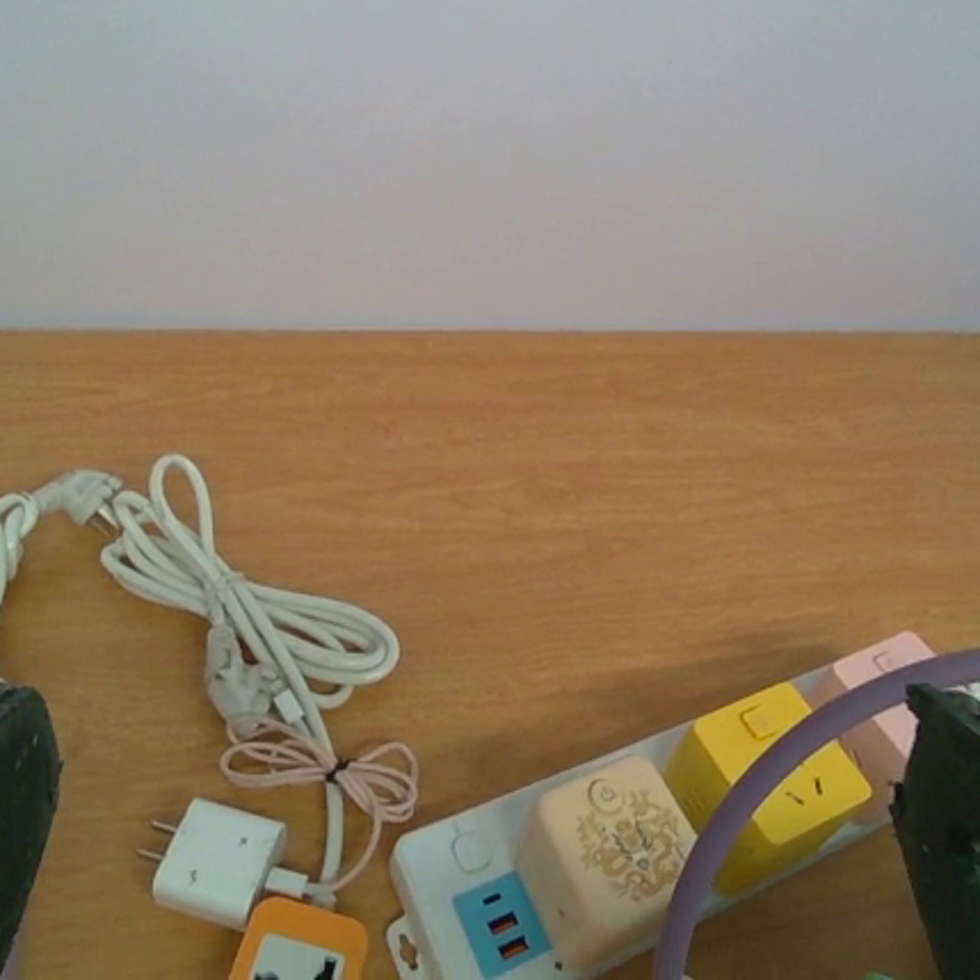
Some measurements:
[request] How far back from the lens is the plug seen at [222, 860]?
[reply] 0.370 m
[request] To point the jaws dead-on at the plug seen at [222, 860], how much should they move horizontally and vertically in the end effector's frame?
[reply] left by 0.105 m, down by 0.253 m
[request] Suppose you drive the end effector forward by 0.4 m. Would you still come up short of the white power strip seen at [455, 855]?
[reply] no
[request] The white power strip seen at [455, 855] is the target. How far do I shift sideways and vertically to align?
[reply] left by 0.008 m, down by 0.264 m
